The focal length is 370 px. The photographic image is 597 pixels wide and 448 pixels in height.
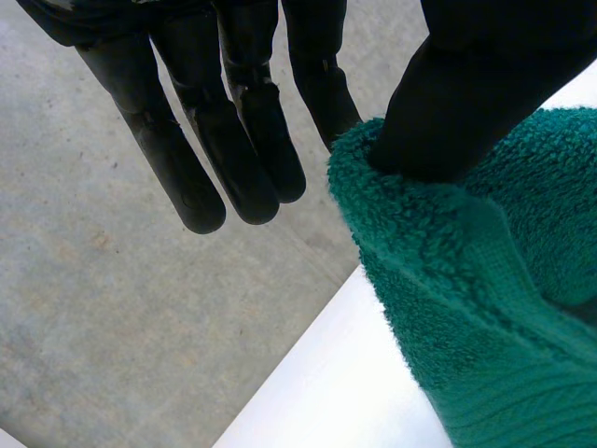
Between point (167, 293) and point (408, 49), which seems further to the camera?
point (408, 49)

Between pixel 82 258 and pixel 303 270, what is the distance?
414 mm

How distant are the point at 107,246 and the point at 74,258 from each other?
58mm

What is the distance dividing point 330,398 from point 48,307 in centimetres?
50.6

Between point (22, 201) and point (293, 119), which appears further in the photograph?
point (293, 119)

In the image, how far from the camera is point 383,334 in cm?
50.1

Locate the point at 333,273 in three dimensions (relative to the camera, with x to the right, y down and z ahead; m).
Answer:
(0.072, 0.098, 0.781)

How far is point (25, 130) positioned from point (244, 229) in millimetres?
424

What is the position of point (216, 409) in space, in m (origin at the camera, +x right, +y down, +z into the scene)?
(-0.157, 0.347, 0.693)

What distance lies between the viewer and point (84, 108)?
670 millimetres

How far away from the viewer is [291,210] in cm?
76.6

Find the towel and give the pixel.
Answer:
(485,309)

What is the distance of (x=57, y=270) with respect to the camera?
63.9cm

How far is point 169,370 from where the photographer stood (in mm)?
676

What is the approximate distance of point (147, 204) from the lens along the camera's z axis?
688 millimetres

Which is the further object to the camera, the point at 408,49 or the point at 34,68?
the point at 408,49

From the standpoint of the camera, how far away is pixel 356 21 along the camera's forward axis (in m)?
0.843

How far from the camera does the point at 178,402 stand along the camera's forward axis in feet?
2.218
